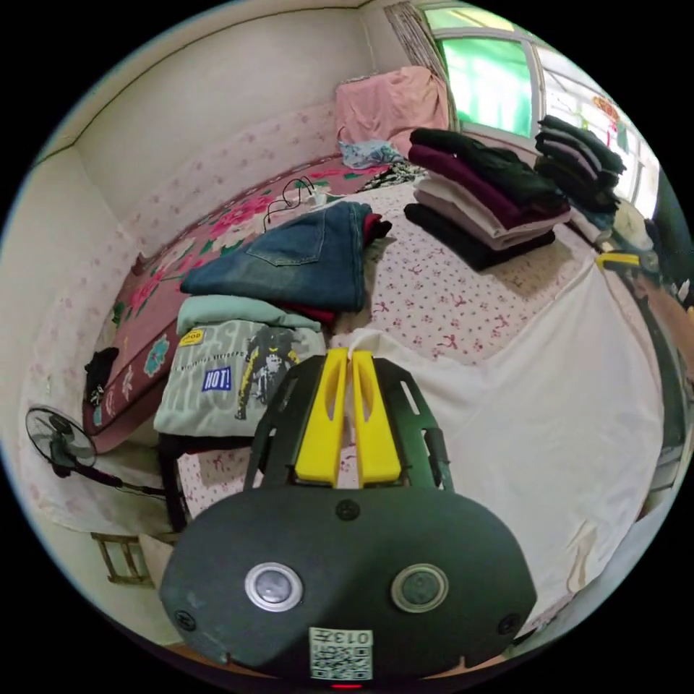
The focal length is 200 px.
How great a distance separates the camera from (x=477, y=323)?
10.42 inches

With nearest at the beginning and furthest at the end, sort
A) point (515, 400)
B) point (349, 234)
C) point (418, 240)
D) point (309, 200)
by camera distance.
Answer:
point (515, 400) → point (349, 234) → point (418, 240) → point (309, 200)

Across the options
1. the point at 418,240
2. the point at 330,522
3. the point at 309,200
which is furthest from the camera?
the point at 309,200

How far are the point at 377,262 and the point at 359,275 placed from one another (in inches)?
4.10

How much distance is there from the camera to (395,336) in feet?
0.931

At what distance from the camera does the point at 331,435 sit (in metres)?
0.071

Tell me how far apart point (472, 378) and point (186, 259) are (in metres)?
1.353

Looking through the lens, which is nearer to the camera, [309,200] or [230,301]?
[230,301]

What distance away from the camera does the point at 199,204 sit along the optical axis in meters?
1.172

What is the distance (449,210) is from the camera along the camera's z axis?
0.309m

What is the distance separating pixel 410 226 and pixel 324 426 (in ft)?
1.566

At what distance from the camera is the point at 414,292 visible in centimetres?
31.3

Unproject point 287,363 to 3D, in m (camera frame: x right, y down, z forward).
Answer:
(-0.068, 0.013, 0.216)

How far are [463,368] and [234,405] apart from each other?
275 mm

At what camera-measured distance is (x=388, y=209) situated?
0.460 m

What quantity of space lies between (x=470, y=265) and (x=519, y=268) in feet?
0.364

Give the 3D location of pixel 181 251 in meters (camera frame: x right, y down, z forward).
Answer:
(-1.122, -0.659, 0.977)

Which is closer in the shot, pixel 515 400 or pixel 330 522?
pixel 330 522

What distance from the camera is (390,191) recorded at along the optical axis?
0.519m

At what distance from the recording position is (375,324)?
300 millimetres

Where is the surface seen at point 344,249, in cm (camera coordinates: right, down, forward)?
(-0.7, -15.8, 29.3)

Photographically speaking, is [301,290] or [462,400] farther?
[301,290]

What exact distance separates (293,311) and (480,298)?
29.1 centimetres
